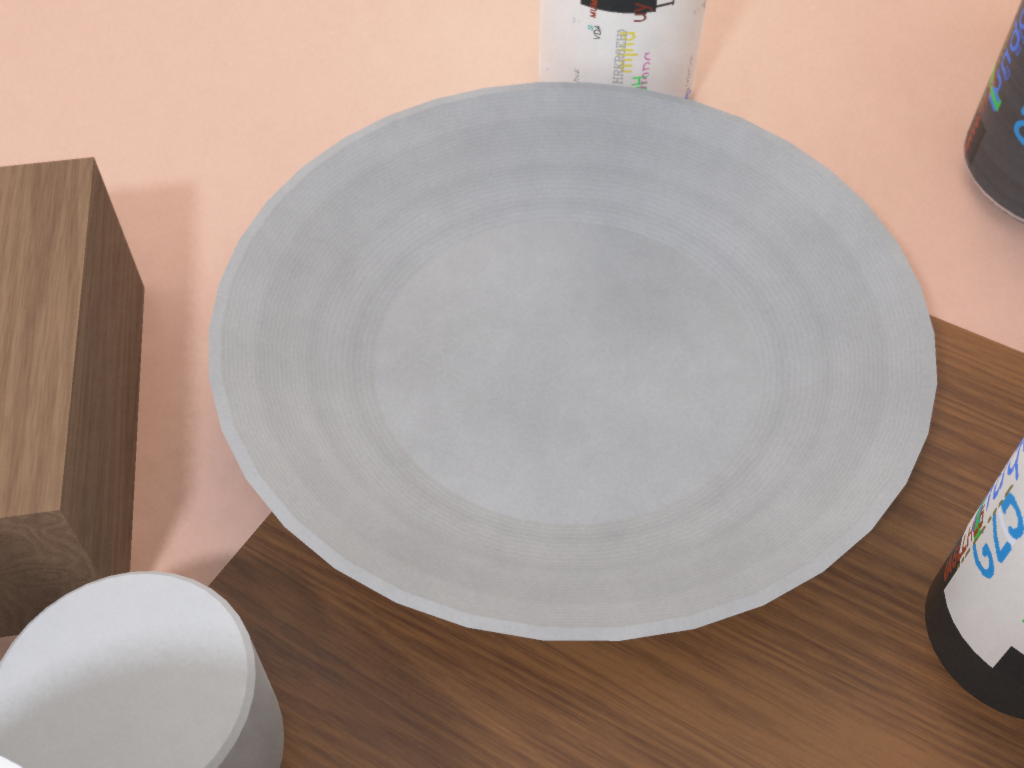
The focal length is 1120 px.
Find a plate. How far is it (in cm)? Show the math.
Location: (572, 361)
Edges: (209, 361), (935, 361)
Size in the image = 935 - 209 = 726 px
Physical size ≈ 18.2 cm
Distance = focal length · physical size / size in the image = 1120 · 18.2 / 726 = 28.1 cm
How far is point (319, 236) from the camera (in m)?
0.319
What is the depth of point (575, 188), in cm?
34.3
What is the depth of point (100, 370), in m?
0.271
